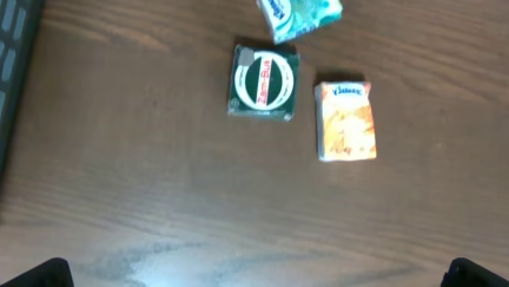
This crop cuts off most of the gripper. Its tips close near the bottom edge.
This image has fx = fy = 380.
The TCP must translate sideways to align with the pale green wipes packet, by 1.6 inches to the right.
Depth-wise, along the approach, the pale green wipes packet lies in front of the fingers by 12.2 inches.
